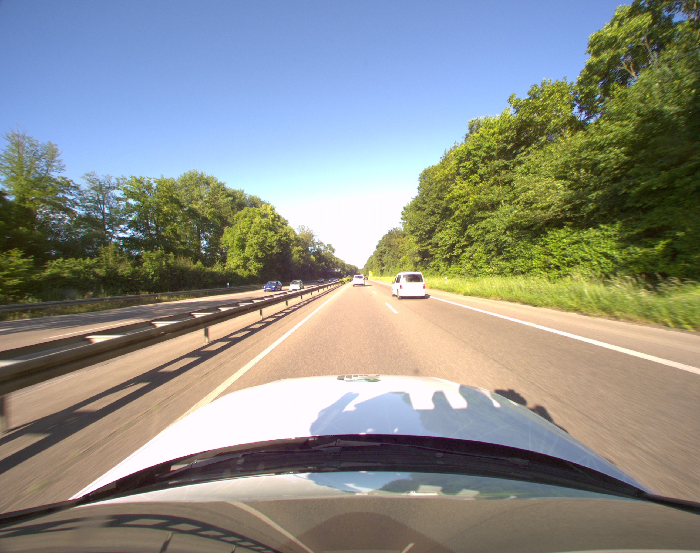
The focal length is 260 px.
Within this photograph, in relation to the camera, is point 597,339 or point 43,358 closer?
point 43,358

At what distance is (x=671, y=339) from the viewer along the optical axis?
5884mm

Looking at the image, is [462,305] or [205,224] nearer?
[462,305]

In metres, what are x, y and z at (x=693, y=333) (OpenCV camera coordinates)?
(8.32, 1.42, 6.44)

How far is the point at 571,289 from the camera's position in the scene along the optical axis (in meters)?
10.7

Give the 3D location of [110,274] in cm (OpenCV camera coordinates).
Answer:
(-1918, -1, 2058)

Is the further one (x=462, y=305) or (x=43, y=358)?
(x=462, y=305)

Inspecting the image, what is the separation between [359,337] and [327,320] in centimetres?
295

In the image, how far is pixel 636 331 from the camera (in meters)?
6.71

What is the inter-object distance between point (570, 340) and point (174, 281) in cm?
3175

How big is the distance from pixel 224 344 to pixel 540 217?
52.6 ft

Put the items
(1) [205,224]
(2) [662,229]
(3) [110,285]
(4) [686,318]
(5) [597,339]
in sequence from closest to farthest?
(5) [597,339], (4) [686,318], (2) [662,229], (3) [110,285], (1) [205,224]

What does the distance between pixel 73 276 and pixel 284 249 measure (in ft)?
120

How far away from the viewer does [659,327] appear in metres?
7.14

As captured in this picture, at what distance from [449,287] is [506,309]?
12.2 m

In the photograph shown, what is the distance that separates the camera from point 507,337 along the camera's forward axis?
6369 millimetres

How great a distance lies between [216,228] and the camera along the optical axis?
63862 millimetres

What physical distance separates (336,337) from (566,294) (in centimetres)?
1004

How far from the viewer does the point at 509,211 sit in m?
19.9

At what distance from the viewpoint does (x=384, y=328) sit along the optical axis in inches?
303

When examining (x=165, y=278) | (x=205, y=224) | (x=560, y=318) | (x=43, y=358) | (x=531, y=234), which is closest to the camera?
(x=43, y=358)

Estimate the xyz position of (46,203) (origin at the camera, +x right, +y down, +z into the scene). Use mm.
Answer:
(-39049, -8951, 33150)

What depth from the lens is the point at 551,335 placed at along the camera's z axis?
21.3 ft
